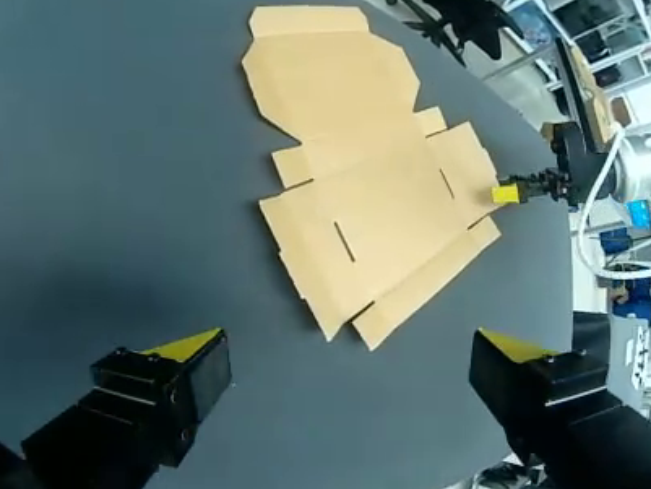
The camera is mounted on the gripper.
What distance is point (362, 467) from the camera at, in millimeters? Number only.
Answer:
322
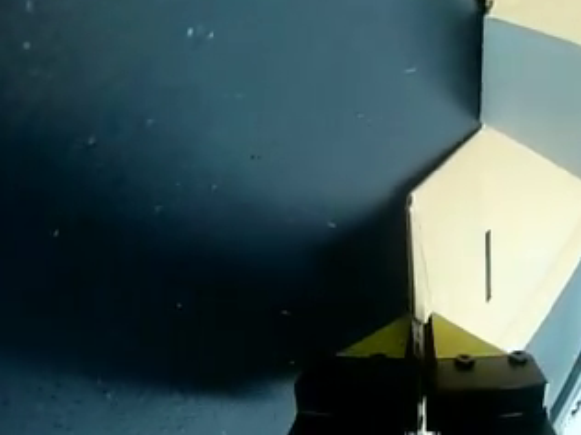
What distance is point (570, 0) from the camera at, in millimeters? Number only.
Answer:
117
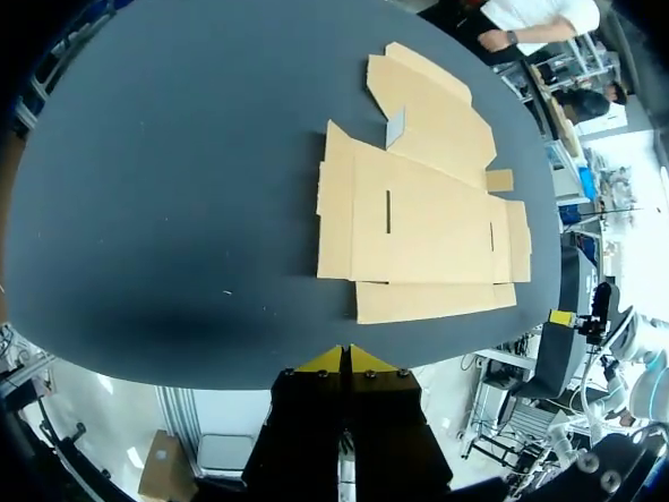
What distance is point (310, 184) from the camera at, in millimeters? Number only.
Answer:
205
